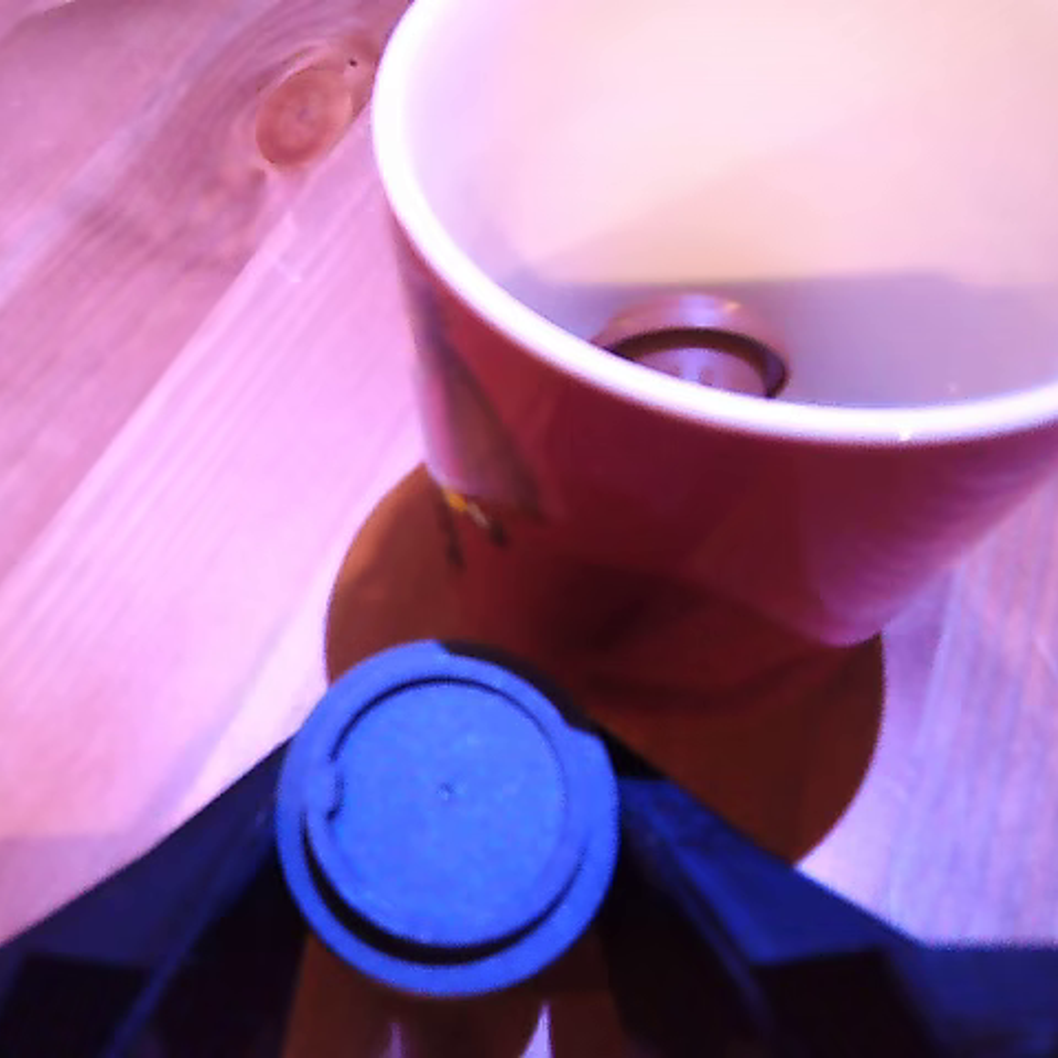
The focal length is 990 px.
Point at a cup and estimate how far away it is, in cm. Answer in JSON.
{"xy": [728, 474], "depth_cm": 8.4}
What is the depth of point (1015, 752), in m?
0.145
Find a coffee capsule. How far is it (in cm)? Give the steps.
Pixel: (444, 812)
Endpoints: (304, 721), (585, 932)
Apparent size = sqrt((585 - 304)^2 + (932 - 721)^2) = 351 px
True size ≈ 3.2 cm
Distance from the camera = focal length * true size / apparent size = 990 * 3.2 / 351 = 9.0 cm
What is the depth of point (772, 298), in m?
0.155
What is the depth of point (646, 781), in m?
0.108
